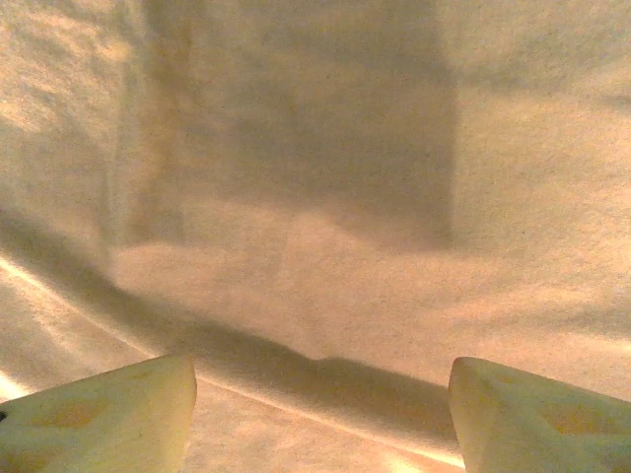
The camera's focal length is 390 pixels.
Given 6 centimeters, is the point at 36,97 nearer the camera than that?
no

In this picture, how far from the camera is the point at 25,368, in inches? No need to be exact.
5 inches

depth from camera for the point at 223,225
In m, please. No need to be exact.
0.12 meters

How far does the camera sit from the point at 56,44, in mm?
112 millimeters

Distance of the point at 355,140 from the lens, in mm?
112 millimeters

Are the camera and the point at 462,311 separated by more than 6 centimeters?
yes

